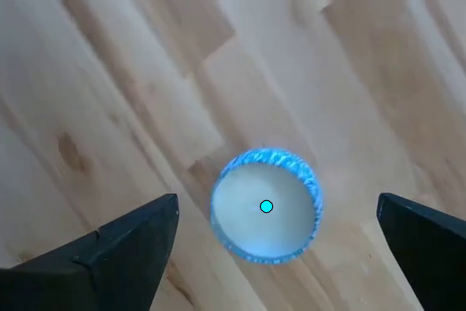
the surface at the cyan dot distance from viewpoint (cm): 15.6
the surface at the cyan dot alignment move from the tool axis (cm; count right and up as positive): [-0.6, -2.6]
